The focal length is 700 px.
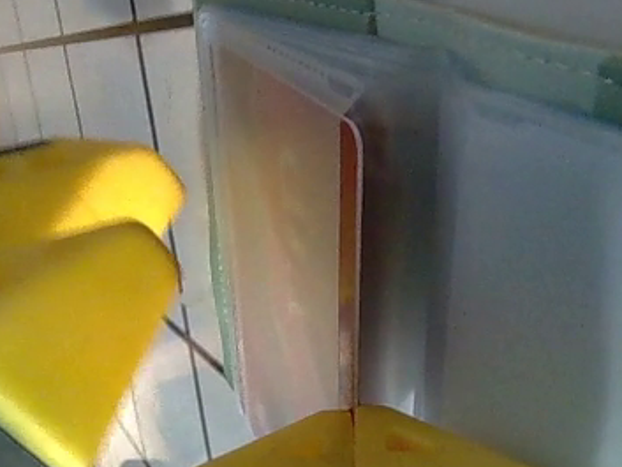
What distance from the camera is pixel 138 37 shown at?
0.203 meters

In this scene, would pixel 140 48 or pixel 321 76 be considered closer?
pixel 321 76

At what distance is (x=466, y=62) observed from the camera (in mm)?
87

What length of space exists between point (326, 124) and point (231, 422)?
0.132m

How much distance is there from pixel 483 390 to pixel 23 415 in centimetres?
6.8

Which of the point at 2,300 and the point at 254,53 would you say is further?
the point at 254,53

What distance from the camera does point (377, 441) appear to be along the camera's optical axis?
0.081 meters

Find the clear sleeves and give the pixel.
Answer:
(619, 289)

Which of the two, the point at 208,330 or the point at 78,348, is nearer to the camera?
the point at 78,348

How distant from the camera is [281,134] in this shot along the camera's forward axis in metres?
0.126

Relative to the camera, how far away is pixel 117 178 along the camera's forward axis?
153 mm

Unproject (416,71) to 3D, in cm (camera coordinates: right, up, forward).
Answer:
(1.4, 2.2, 9.3)

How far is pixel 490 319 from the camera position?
0.313 feet

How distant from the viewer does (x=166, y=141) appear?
20.4cm

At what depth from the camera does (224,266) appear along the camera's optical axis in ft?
0.569

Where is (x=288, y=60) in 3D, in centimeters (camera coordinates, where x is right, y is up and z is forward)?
(-0.4, 3.0, 11.8)

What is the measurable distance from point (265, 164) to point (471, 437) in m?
0.062

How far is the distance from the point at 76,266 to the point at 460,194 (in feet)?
0.201
